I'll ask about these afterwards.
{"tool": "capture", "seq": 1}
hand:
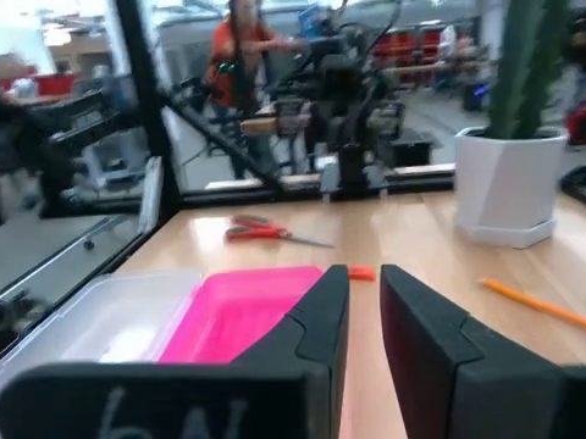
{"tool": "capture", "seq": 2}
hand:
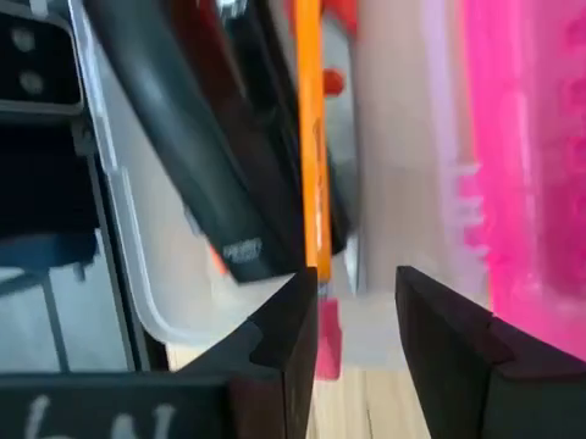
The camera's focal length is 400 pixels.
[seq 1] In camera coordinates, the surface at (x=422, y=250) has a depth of 20.6 inches.
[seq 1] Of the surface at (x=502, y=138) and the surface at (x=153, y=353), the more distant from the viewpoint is the surface at (x=502, y=138).
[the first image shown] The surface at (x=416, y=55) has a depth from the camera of 167.6 inches.
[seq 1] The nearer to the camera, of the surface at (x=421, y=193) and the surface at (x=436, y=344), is the surface at (x=436, y=344).
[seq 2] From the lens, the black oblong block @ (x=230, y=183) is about 5.0 inches away.
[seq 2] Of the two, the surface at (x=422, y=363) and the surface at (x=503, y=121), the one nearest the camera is the surface at (x=422, y=363).
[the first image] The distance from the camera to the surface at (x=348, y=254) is 21.3 inches.
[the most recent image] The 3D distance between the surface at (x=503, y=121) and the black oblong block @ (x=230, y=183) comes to 3.4 inches.
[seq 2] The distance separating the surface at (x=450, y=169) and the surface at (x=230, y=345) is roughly 3.8 inches.
